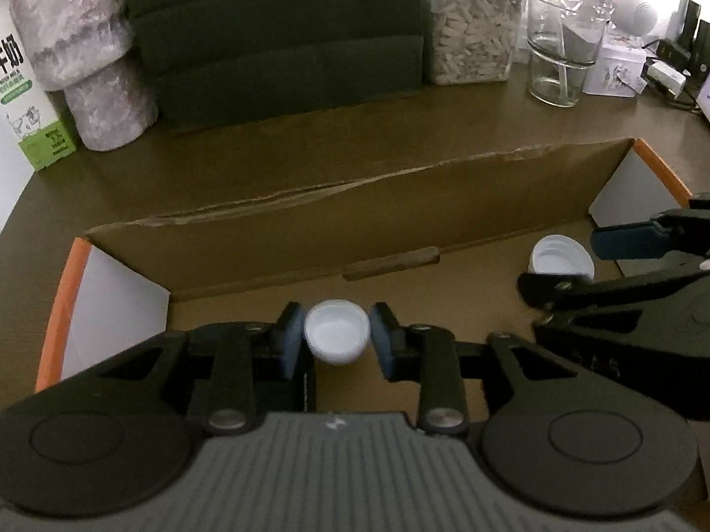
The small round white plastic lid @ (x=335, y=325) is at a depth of thirteen centimetres.
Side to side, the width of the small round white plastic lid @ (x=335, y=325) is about two centimetres.
